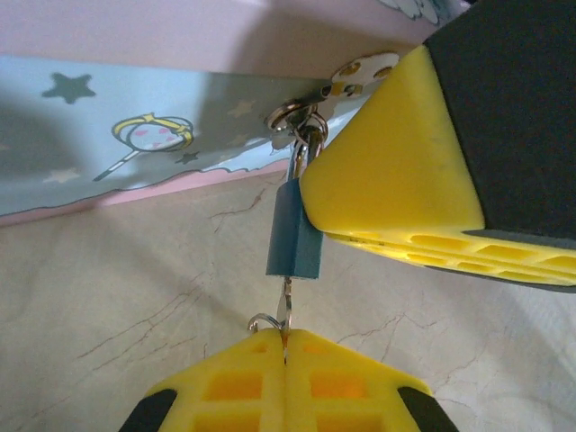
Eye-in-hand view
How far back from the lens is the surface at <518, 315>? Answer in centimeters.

25.0 cm.

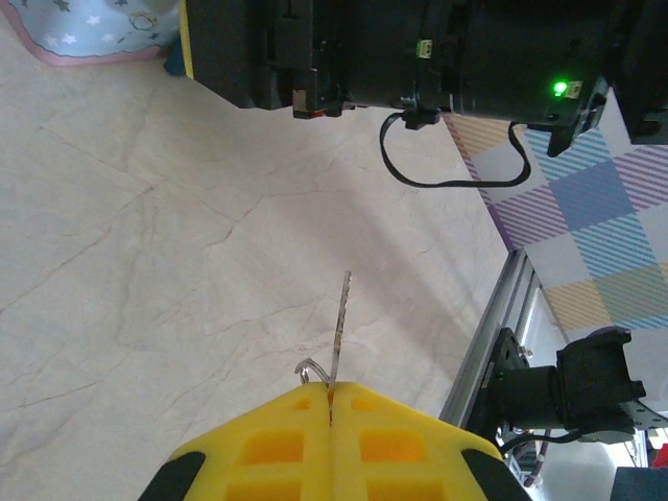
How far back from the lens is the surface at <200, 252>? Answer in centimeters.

24.5 cm.

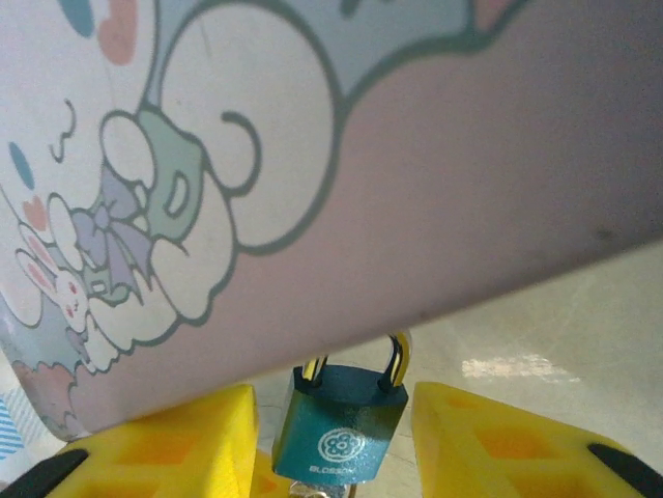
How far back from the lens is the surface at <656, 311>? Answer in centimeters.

8.4 cm.

